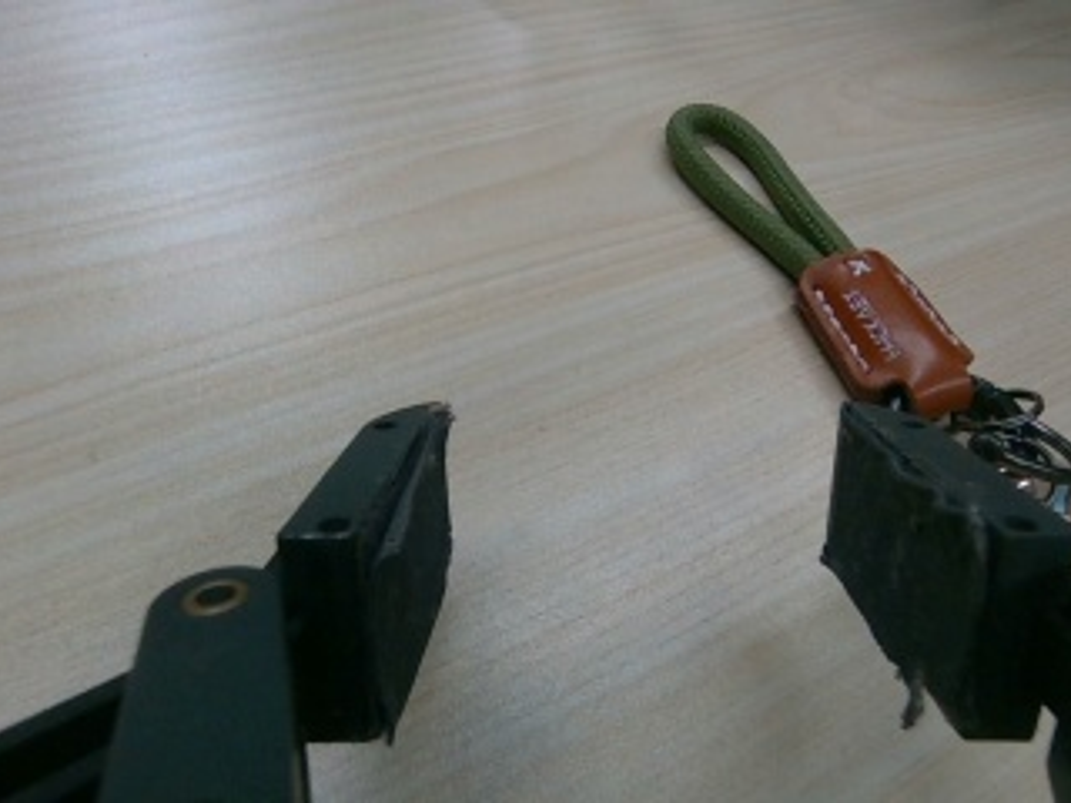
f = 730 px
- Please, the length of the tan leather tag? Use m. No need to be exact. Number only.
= 0.04
